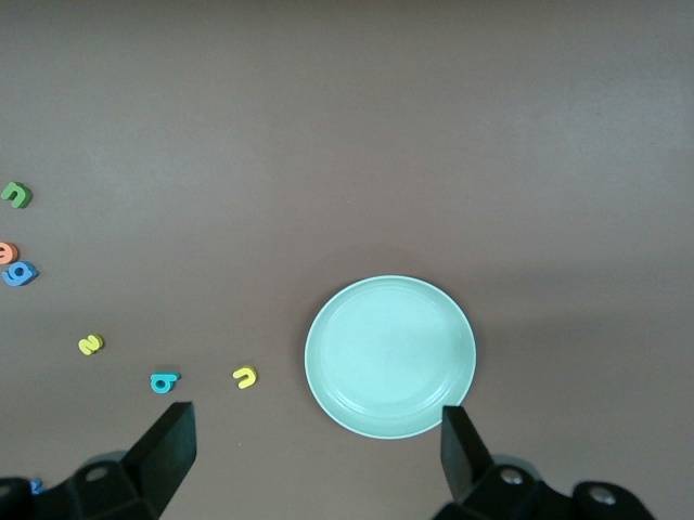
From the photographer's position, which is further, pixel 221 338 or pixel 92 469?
pixel 221 338

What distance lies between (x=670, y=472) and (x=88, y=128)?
0.82m

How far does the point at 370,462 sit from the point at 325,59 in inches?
19.14

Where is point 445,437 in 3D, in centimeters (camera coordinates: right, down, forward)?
(3.1, 5.8, 13.7)

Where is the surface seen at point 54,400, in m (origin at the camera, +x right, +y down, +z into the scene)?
(-0.368, 0.173, 0.519)

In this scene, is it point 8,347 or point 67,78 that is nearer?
point 67,78

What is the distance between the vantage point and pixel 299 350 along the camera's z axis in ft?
1.67

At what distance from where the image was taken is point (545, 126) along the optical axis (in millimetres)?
474

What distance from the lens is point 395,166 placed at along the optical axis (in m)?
0.48

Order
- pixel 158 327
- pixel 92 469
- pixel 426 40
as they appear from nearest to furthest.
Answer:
pixel 92 469 → pixel 426 40 → pixel 158 327

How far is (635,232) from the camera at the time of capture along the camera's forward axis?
48.9 cm

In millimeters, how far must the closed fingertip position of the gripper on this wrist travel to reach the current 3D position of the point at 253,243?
352

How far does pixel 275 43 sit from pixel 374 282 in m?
0.29

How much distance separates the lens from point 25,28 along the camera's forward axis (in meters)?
0.46

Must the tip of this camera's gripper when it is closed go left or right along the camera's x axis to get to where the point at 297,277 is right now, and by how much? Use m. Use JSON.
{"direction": "left", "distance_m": 0.050}

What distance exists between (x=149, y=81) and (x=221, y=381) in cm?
36.0

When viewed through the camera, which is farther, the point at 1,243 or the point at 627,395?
the point at 627,395

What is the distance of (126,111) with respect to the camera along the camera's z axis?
1.546ft

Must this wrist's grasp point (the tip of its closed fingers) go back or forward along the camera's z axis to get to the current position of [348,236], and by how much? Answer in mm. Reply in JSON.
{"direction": "forward", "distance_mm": 326}

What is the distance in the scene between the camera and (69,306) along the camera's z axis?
1.647 ft

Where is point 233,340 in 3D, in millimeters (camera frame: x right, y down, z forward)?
(-140, 96, 507)

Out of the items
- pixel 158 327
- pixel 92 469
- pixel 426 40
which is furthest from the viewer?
pixel 158 327

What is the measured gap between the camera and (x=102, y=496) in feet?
0.32

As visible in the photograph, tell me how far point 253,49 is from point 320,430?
17.98 inches

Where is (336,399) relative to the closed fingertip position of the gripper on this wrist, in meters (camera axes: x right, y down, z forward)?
(-0.005, 0.106, 0.341)

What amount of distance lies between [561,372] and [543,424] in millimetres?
70

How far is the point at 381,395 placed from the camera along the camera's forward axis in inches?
20.10
